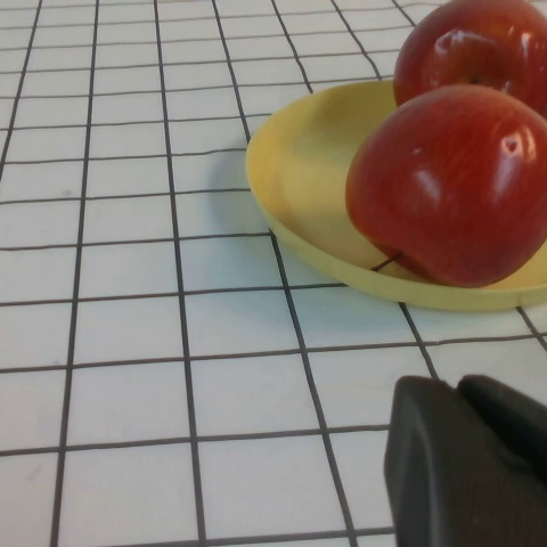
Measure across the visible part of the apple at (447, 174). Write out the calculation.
Real size ~ 7.6 cm
Edges: (447, 86), (447, 284)
Apparent size = 284 - 86 = 198 px
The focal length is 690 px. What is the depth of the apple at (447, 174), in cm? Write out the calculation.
Depth = focal length * real size / apparent size = 690 * 7.6 / 198 = 26.5 cm
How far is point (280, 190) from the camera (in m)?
0.350
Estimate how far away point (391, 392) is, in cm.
25.8
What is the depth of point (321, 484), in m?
0.231
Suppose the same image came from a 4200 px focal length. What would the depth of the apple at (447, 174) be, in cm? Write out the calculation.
Depth = focal length * real size / apparent size = 4200 * 7.6 / 198 = 161.2 cm
